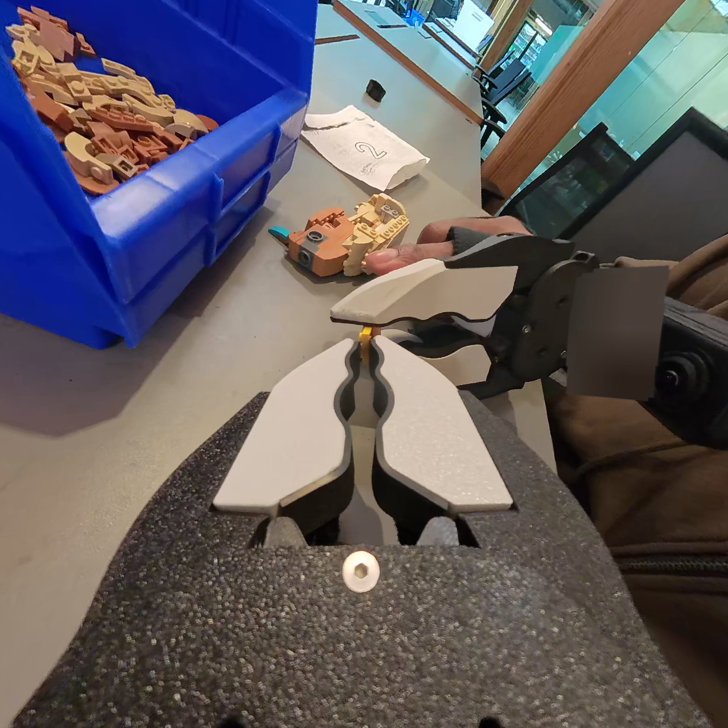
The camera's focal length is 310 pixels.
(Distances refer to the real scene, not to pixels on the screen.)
**Question:** Could you work out the distance between the point at (x=493, y=205) and the point at (x=683, y=533)? No need to be exact. Say it as you would aloud.
**Answer:** one hundred fifty-nine centimetres

**Question:** What's the depth to the point at (x=711, y=338)? No need to be exact. Say it as you would aloud.
**Answer:** twelve centimetres

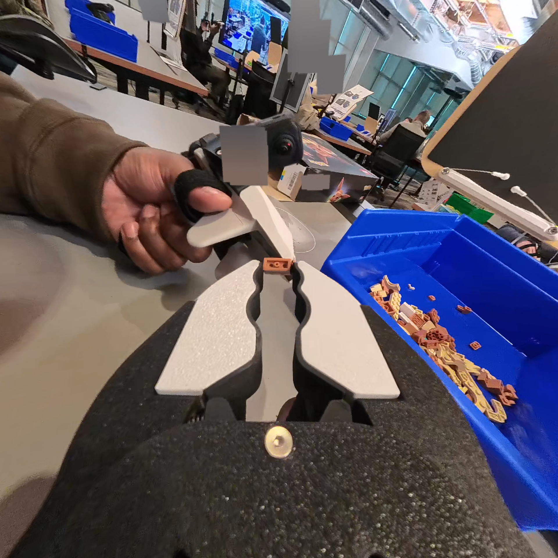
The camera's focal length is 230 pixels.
**Question:** Could you work out the distance between the point at (x=356, y=180) and the point at (x=205, y=230)? No need to be exact. Say it as you would aloud.
**Answer:** fifty-one centimetres

**Question:** What's the depth to the point at (x=210, y=239)? No need to be exact. Say it as you would aloud.
**Answer:** fifteen centimetres

